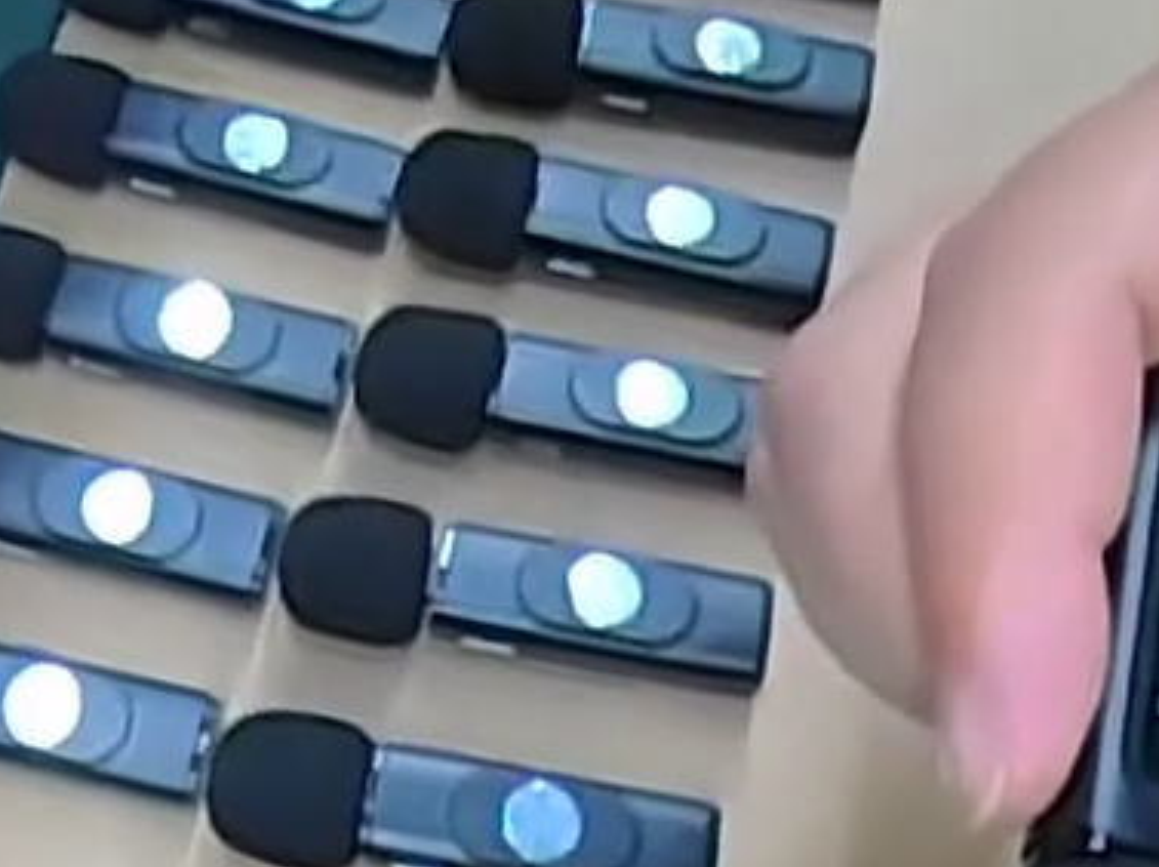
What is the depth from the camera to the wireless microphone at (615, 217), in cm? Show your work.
Edges: (397, 189), (830, 261)
Actual span across the line of sight ≈ 6.5 cm
Span in the image = √((830 − 397)² + (261 − 189)²) = 439 px
Focal length ≈ 2100 px
Distance from the camera = focal length × actual span ÷ span in the image = 2100 × 6.5 ÷ 439 = 31.1 cm
